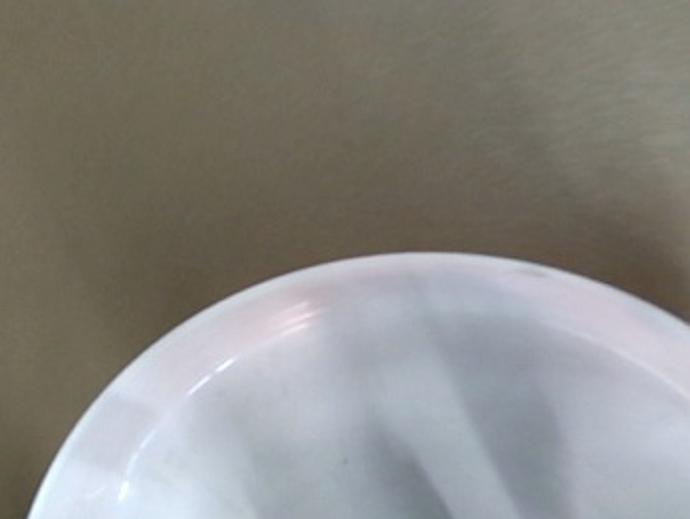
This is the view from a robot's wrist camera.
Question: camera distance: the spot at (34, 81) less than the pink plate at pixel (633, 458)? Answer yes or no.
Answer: No

